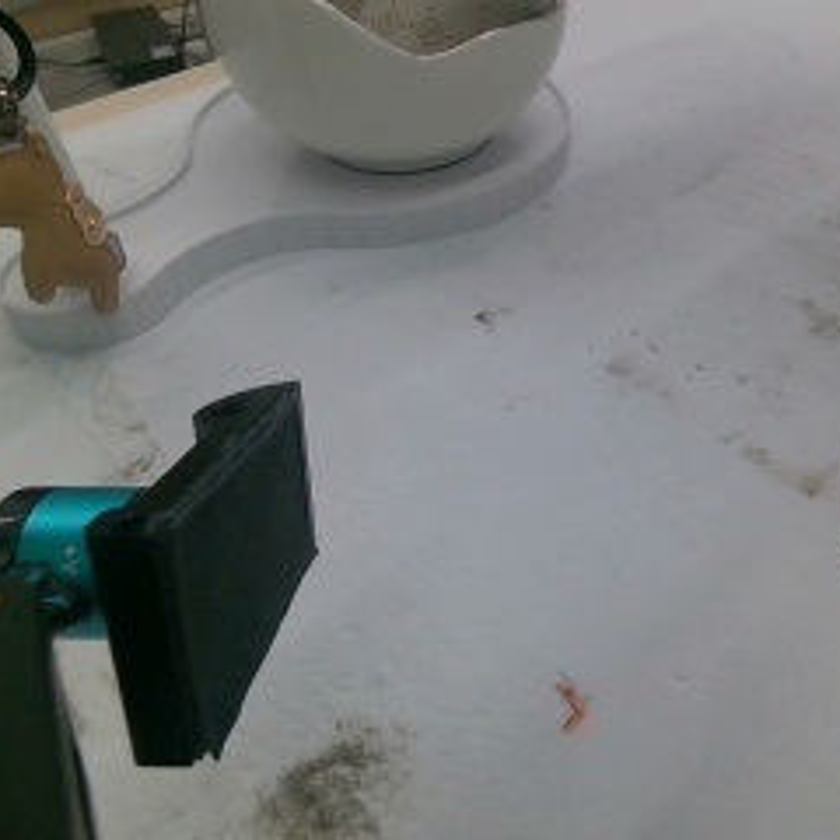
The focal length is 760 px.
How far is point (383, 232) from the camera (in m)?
0.292
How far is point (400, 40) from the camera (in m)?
0.332
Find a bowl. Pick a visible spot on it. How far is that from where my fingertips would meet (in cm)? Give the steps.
Where the fingertips would meet: pixel (584, 462), depth ≈ 11.2 cm
Bowl: pixel (386, 78), depth ≈ 25.5 cm
Ahead = object depth - fingertip depth = 25.5 - 11.2 = 14.3 cm
Right of the fingertips ≈ -5.3 cm
Down from the fingertips ≈ -12.1 cm
Distance = √(ahead² + right² + down²) = √(14.3² + (-5.3)² + (-12.1)²) = 19.5 cm
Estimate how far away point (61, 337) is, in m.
0.248
